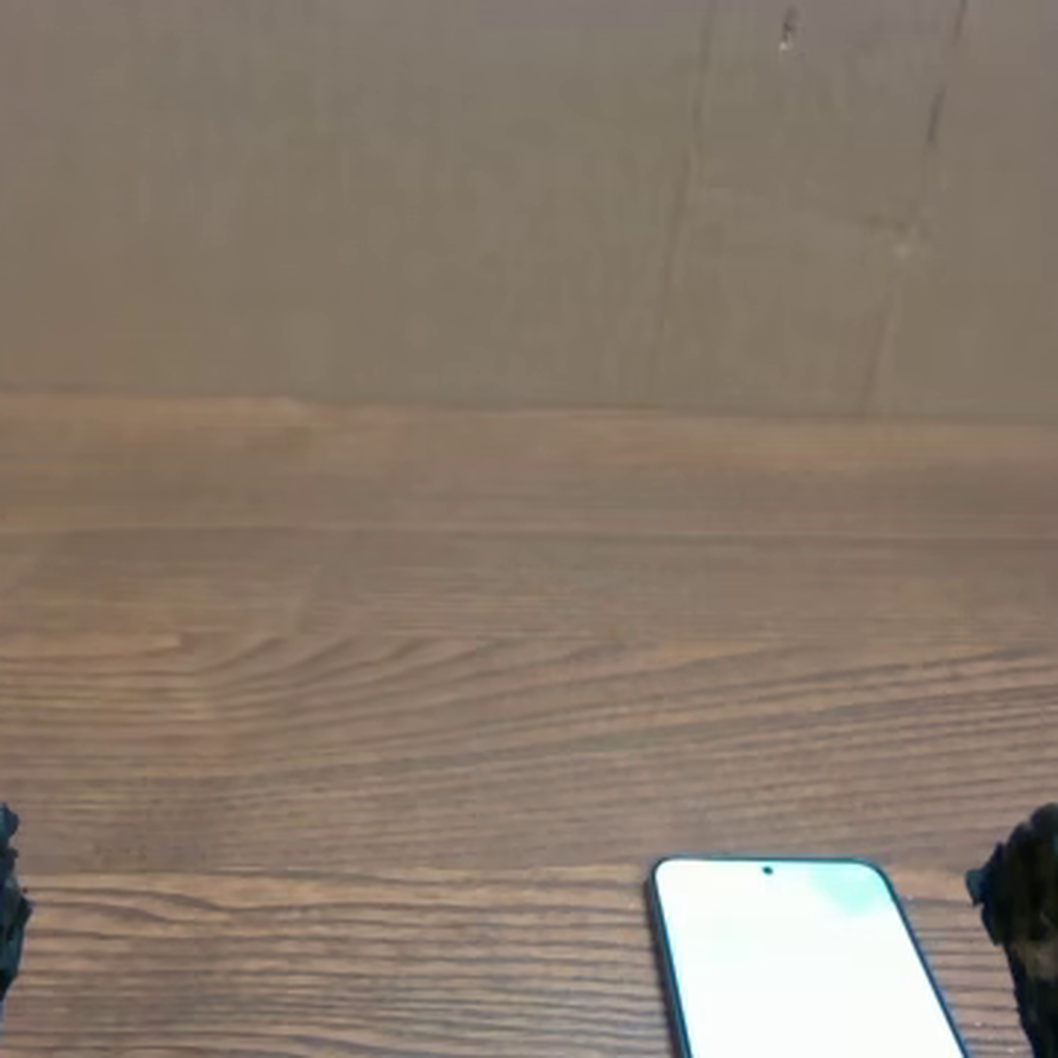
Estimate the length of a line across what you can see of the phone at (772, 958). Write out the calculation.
Real size ≈ 7.7 cm
Opposite edges: (662, 958), (924, 958)
Size in pixels = 924 - 662 = 262 px
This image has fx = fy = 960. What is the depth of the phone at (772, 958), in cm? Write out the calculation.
Depth = focal length · real size / size in pixels = 960 · 7.7 / 262 = 28.2 cm
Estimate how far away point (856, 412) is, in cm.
64.3
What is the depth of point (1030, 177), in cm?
57.9
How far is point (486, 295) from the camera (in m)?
0.592
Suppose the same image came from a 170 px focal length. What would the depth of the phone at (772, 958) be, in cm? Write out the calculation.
Depth = focal length · real size / size in pixels = 170 · 7.7 / 262 = 5.0 cm
